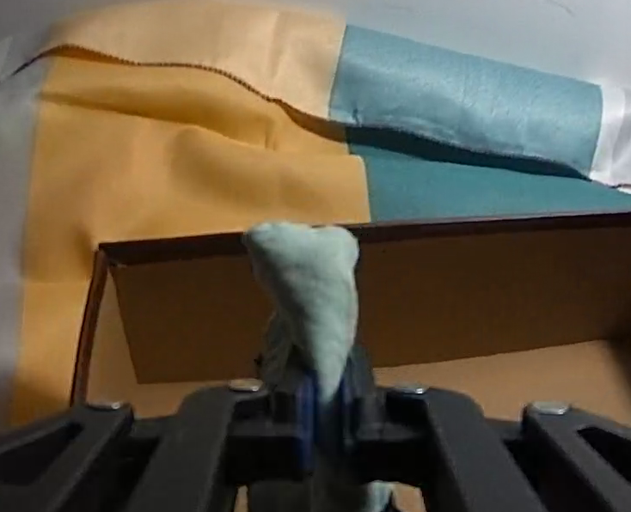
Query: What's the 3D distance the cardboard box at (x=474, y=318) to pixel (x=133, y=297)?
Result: around 183 mm
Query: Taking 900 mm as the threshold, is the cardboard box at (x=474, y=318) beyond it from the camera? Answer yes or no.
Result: no
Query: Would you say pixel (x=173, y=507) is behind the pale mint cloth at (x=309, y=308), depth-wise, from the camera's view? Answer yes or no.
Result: no
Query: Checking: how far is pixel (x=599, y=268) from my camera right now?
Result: around 338 mm
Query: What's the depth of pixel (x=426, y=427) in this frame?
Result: around 95 mm
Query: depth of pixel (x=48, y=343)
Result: around 355 mm
